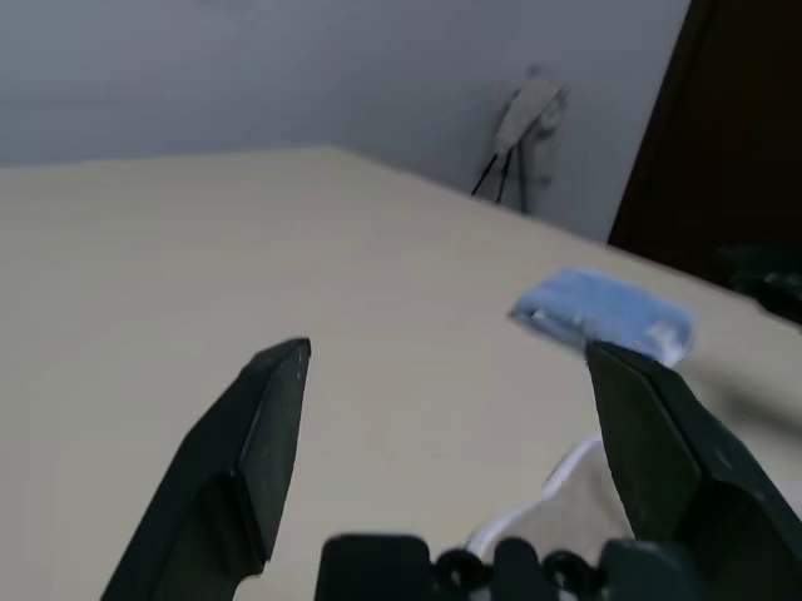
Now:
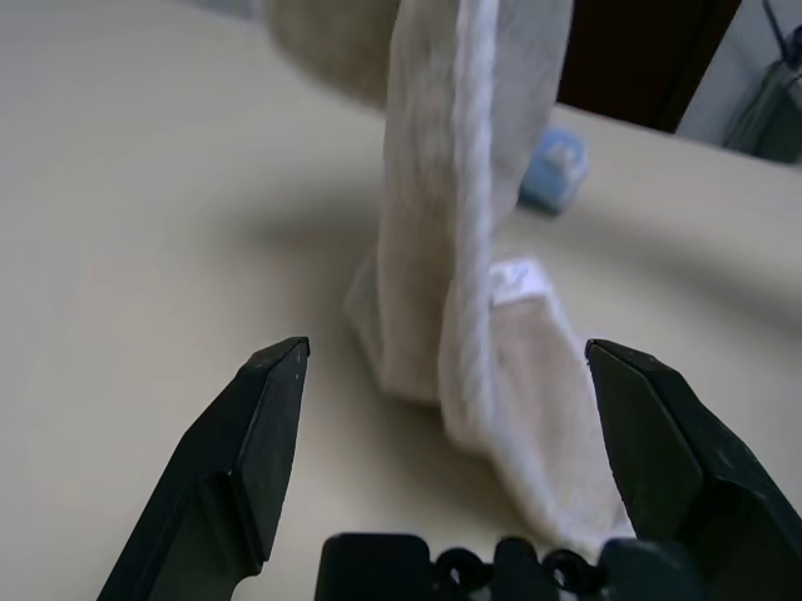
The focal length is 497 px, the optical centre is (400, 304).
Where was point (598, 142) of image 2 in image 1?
[730, 327]
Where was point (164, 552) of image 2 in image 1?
on the gripper
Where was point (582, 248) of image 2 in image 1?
hidden
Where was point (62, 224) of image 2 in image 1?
[252, 333]
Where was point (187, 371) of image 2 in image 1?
[304, 463]
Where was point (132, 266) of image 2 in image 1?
hidden
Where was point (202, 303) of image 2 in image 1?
[328, 413]
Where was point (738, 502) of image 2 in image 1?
on the gripper
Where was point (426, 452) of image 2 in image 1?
hidden
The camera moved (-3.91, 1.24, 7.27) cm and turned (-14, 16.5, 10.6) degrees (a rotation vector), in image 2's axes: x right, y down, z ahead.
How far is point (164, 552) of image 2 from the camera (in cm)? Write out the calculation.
Match in image 1: it moves with the camera, so can't triangulate
Depth by eye ≈ 6.1 cm
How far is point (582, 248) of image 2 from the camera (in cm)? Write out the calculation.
Match in image 1: hidden, so can't triangulate
Depth by eye ≈ 40.9 cm
